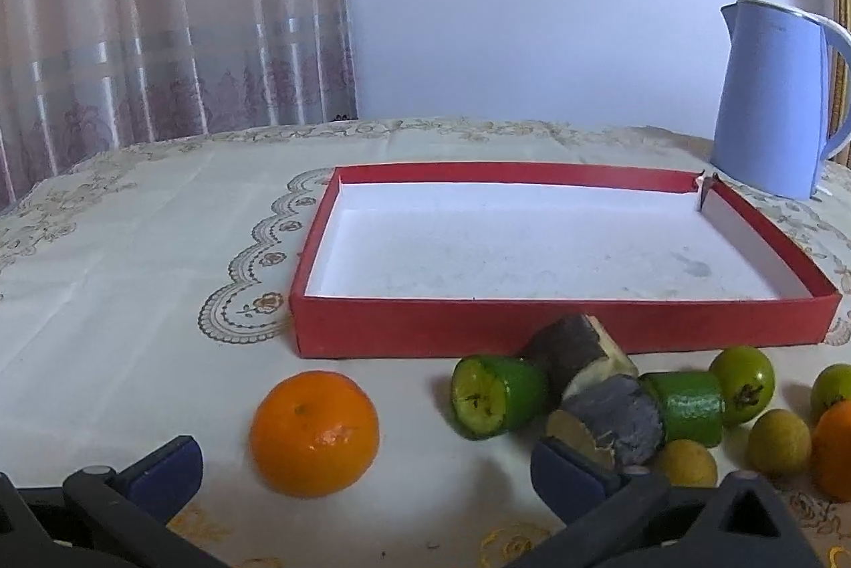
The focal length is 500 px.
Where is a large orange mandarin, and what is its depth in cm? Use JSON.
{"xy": [315, 437], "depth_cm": 15.3}
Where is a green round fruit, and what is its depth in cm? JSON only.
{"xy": [743, 370], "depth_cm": 16.3}
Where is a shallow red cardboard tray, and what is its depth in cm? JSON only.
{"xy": [345, 325], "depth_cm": 21.6}
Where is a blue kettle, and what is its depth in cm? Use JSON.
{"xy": [773, 144], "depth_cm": 39.8}
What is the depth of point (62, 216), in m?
0.44
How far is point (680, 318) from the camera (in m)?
0.20
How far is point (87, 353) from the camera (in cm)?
24.4
